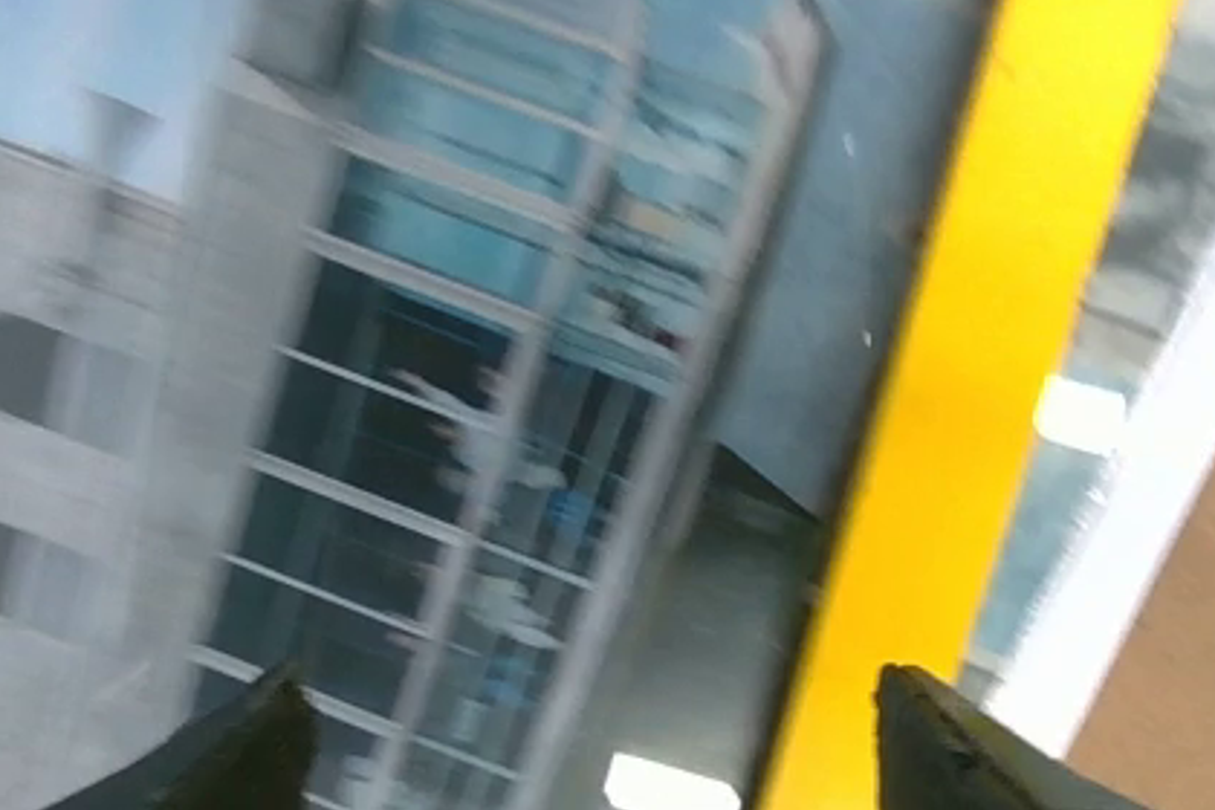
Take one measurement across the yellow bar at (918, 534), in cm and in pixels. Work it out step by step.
Real span ~ 2.2 cm
Endpoints: (847, 512), (993, 557)
Span in pixels = sqrt((993 - 847)**2 + (557 - 512)**2) = 153 px
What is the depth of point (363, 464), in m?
0.198
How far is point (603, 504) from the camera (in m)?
0.195
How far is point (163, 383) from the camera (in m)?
0.200
